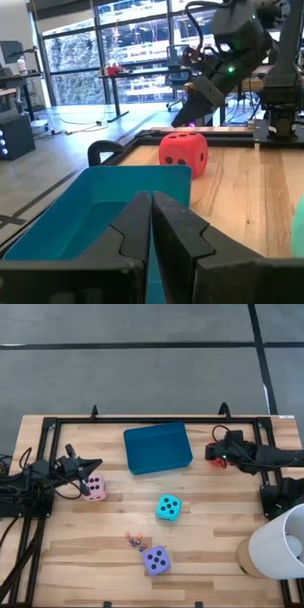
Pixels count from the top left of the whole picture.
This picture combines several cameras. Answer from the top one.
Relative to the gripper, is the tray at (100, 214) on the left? Yes.
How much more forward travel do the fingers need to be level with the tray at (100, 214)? That'd be 30.1 cm.
